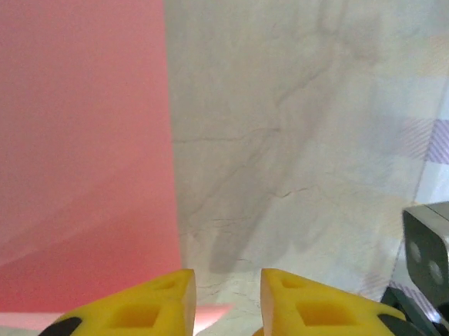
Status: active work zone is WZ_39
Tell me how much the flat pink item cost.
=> The photo can't show what the pink item cost.
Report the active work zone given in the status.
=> WZ_39
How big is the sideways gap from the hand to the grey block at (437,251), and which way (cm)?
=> Around 9.1 centimetres to the right.
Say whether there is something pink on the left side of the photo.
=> Yes, there is.
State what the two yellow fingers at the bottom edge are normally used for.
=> Gripping and holding objects.
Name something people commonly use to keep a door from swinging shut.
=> A doorstop.
